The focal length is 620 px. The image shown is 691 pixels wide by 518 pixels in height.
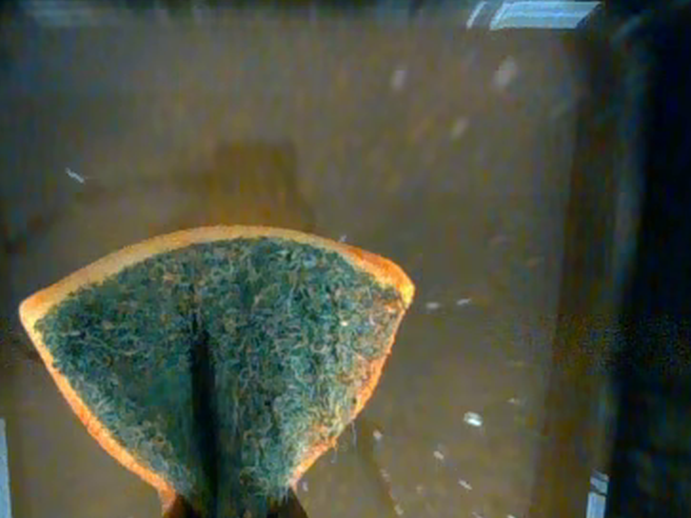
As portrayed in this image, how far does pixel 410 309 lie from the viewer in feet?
0.573

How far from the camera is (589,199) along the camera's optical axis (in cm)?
17.9

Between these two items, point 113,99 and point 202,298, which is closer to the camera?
point 202,298

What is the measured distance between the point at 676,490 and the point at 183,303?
150 mm

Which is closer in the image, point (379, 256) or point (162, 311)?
point (162, 311)

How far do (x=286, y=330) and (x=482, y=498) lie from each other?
0.417 feet

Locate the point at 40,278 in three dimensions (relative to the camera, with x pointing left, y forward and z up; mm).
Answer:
(82, 156, -5)

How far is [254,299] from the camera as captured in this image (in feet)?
0.277

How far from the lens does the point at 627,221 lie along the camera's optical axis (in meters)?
0.182

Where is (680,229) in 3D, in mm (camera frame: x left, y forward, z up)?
(-82, 170, 7)

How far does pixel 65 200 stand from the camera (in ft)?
0.510

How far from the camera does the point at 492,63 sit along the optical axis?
0.559ft

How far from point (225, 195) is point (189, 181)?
10mm

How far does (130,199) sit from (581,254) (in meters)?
0.123

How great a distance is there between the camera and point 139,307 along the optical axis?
0.268 ft

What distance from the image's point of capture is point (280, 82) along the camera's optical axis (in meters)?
0.162

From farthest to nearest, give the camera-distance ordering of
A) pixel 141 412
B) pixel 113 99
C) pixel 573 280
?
pixel 573 280 > pixel 113 99 > pixel 141 412
